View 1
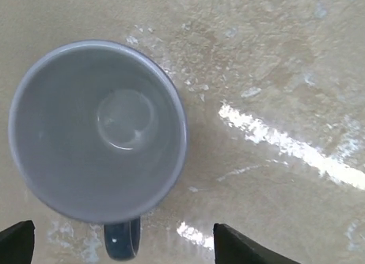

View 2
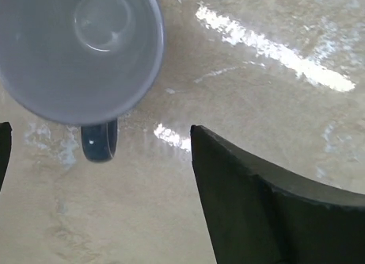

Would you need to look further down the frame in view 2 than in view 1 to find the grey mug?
No.
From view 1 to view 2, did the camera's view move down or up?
Down.
